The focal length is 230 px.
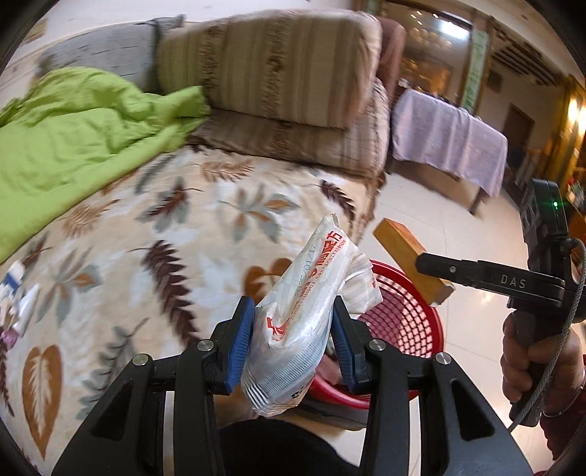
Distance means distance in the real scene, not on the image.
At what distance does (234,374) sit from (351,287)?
8.8 cm

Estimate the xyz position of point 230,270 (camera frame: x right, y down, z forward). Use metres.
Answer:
(-0.081, 0.035, 0.287)

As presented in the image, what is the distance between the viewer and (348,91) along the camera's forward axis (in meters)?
0.408

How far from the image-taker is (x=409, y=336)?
10.49 inches

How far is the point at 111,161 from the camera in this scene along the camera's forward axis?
433 millimetres

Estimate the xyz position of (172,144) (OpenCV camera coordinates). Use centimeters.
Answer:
(-37.3, -31.1, 58.6)

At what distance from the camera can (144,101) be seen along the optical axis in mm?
500

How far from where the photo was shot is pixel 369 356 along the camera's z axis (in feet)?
0.236

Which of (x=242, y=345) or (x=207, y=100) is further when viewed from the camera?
(x=207, y=100)

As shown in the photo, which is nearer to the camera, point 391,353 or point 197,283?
point 391,353

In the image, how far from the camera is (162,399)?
59 millimetres

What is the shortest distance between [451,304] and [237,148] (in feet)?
3.444

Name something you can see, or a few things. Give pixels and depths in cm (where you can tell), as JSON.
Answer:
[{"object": "red mesh basket", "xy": [410, 322]}, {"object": "green quilt", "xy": [73, 139]}, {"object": "box", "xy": [410, 256], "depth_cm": 19.6}, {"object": "leaf-patterned blanket", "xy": [176, 227], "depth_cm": 33.8}, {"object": "crumpled white plastic wrapper", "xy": [308, 319], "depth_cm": 9.3}]

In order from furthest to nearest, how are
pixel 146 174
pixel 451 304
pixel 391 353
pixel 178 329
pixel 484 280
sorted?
pixel 451 304 → pixel 146 174 → pixel 178 329 → pixel 484 280 → pixel 391 353

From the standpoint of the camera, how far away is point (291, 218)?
0.391m

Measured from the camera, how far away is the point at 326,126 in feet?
1.659

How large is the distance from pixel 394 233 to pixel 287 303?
15.8 cm

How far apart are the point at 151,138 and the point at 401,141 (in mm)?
1694
